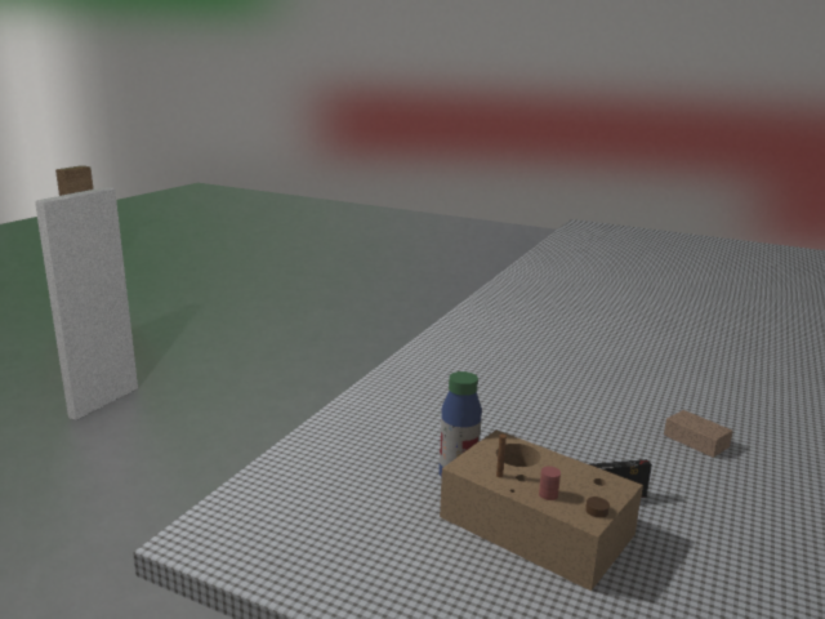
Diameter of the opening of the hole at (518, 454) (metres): 0.044 metres
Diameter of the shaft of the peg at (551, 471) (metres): 0.017 metres
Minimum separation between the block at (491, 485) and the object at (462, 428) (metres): 0.009 metres
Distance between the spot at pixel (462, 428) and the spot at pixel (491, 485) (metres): 0.088 metres
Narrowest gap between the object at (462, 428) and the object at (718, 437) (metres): 0.249 metres
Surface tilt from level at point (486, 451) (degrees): 0°
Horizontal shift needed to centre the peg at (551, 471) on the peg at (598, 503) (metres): 0.045 metres
